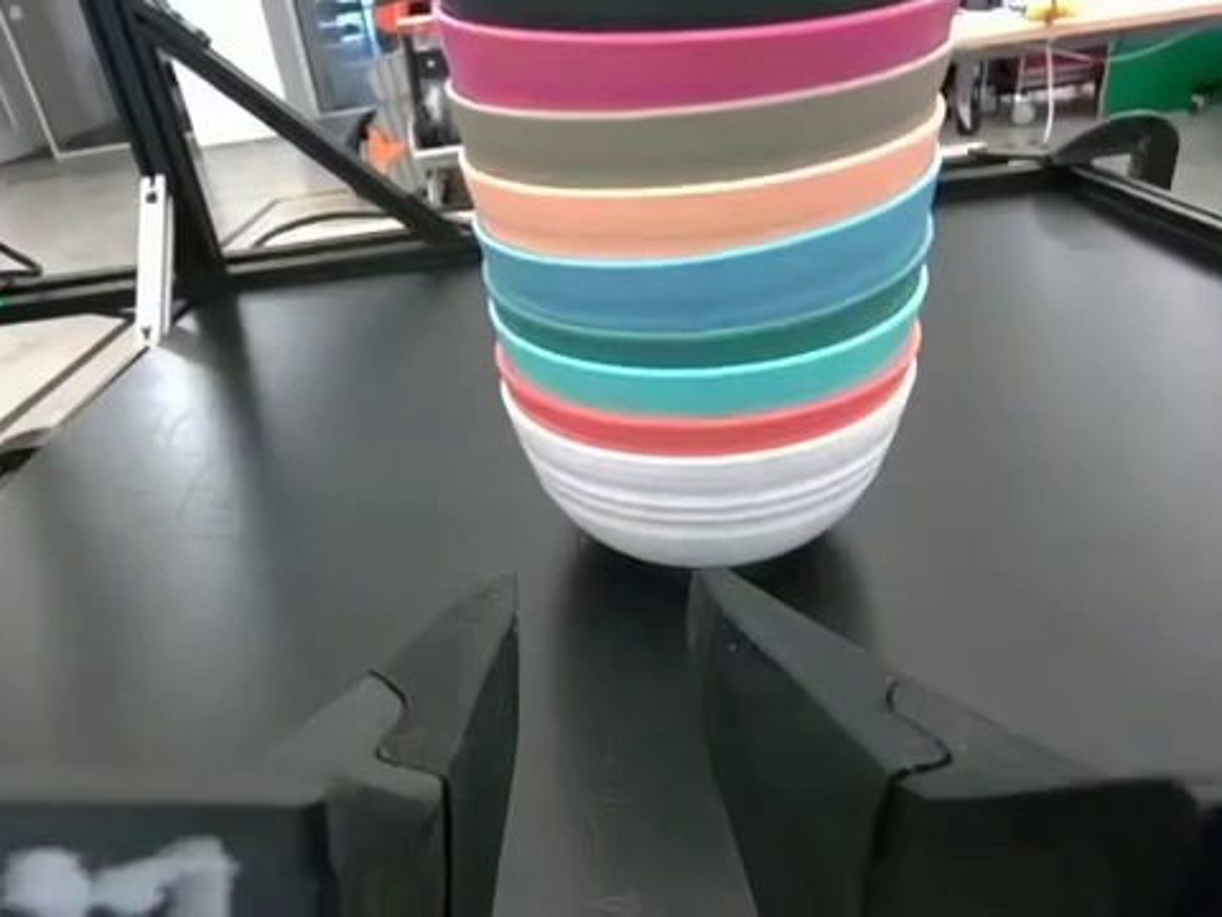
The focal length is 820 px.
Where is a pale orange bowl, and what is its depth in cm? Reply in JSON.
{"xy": [681, 220], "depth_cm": 21.9}
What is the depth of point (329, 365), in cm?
57.6
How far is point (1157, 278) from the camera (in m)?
0.51
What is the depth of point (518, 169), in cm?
23.2
